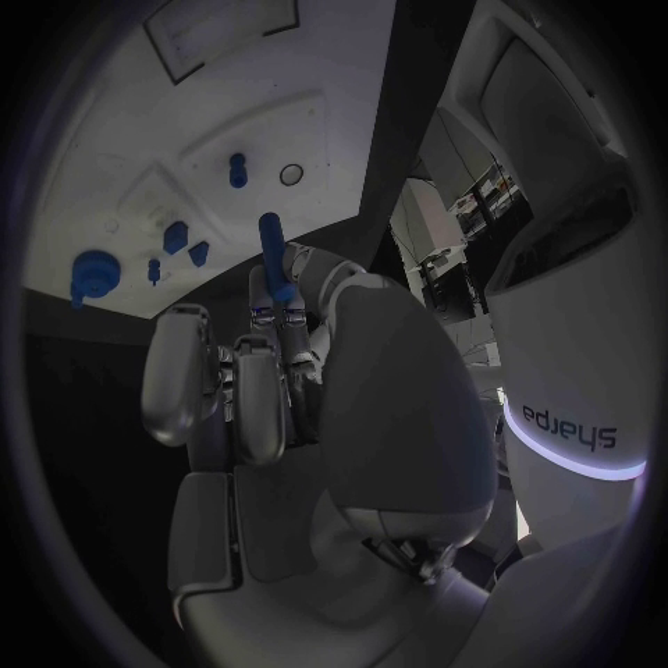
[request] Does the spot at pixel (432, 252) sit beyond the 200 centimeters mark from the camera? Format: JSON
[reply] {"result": false}
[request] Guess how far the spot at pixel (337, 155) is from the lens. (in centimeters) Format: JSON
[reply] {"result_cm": 14.6}
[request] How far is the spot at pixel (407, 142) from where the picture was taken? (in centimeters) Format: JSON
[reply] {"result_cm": 15.1}
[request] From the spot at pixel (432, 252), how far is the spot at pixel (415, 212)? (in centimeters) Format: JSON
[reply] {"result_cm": 28.7}
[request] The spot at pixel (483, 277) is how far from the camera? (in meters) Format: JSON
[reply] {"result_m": 0.812}
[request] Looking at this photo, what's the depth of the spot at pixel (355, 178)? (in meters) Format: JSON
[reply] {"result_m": 0.183}
